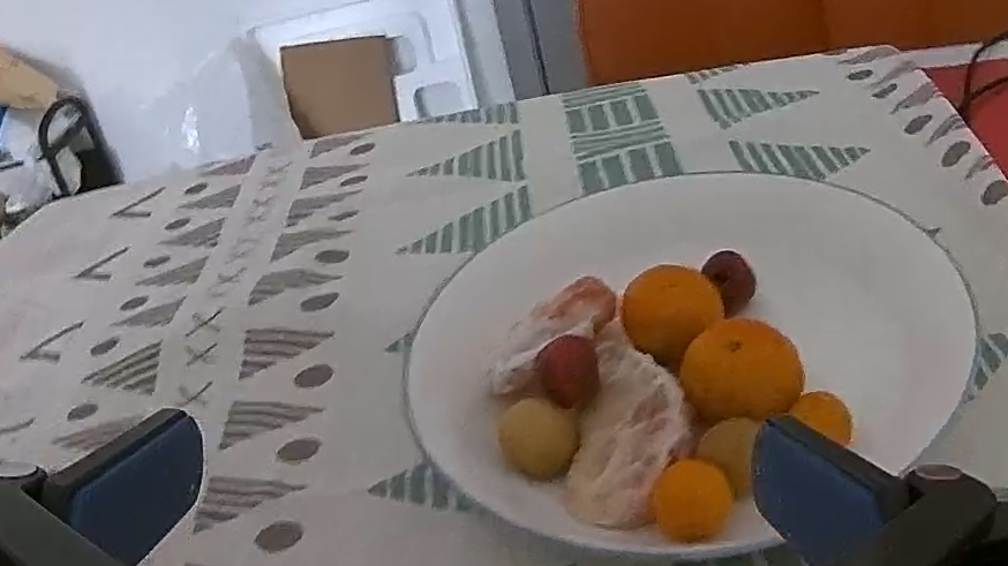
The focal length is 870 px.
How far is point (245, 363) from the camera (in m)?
0.395
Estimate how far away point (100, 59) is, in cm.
186.6
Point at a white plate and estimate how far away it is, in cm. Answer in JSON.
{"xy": [873, 302], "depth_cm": 30.1}
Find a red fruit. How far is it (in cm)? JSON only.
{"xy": [565, 364], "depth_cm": 29.4}
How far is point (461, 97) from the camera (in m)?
1.822
